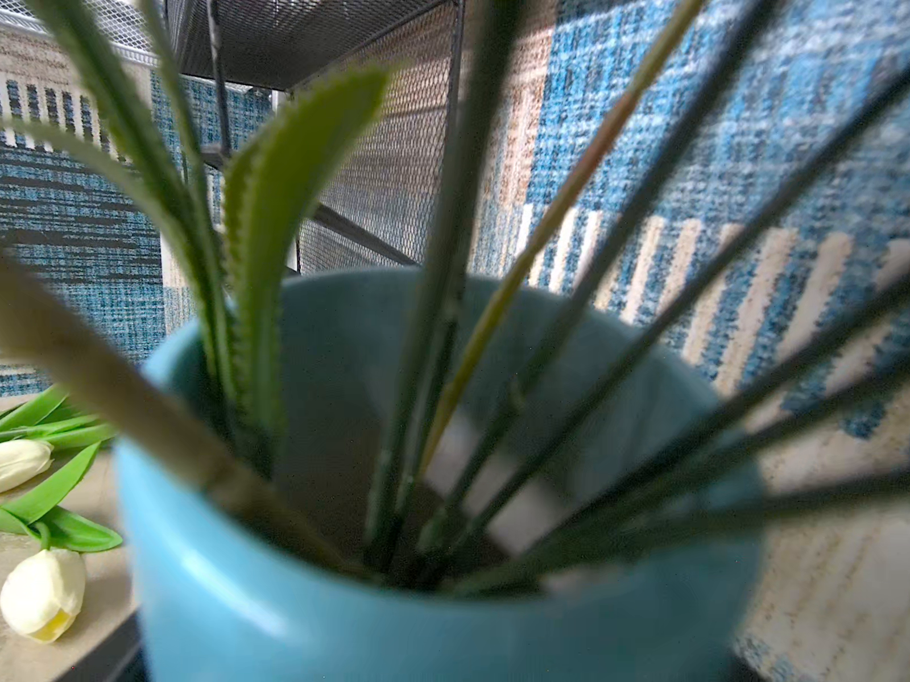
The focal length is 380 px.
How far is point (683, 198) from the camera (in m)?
0.165
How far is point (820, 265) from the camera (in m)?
0.133
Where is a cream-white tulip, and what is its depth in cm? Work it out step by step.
Pixel: (43, 586)
Endpoints: (7, 577), (80, 606)
Size in pixels = sqrt((80 - 7)^2 + (606 - 577)^2) = 79 px
Real size ≈ 4.2 cm
Depth = focal length * real size / size in pixels = 380 * 4.2 / 79 = 20.2 cm
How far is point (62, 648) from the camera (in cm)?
20.8
